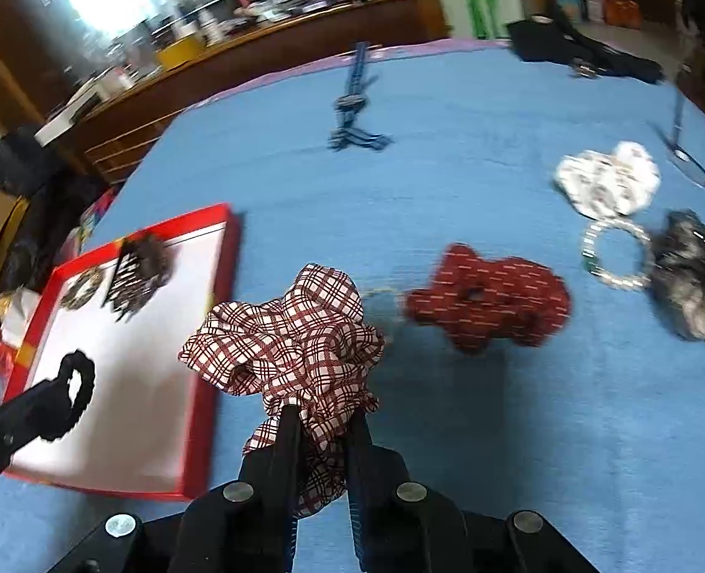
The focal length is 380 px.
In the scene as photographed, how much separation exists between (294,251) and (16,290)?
2.974 feet

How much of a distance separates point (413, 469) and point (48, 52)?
1.591 m

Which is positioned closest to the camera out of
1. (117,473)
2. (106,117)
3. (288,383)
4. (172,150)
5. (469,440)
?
(288,383)

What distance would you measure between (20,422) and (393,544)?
0.535ft

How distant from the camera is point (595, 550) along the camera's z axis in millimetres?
132

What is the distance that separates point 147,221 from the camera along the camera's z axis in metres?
0.436

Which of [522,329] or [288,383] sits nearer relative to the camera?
[288,383]

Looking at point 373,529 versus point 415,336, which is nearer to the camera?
point 373,529

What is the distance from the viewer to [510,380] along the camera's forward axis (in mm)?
207

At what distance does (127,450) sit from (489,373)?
0.854 feet

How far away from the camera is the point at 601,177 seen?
0.764 feet

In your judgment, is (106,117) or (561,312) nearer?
(561,312)

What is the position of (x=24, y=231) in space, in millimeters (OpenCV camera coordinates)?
(-957, -191, 815)

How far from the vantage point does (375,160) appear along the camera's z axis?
0.376 metres

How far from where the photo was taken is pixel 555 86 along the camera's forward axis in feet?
1.323

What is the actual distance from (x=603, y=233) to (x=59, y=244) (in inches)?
49.94

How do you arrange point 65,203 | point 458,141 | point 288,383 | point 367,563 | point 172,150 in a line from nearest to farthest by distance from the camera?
point 367,563 < point 288,383 < point 458,141 < point 172,150 < point 65,203

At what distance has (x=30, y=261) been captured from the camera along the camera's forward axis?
0.803m

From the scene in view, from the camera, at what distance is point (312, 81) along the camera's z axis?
0.567 metres

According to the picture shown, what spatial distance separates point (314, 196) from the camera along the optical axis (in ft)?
1.189

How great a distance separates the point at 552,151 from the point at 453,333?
0.782ft

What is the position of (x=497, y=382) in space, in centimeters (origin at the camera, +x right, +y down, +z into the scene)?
(8.6, 5.4, 20.9)

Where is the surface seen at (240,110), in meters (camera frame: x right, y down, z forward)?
(-0.180, -0.300, 0.577)
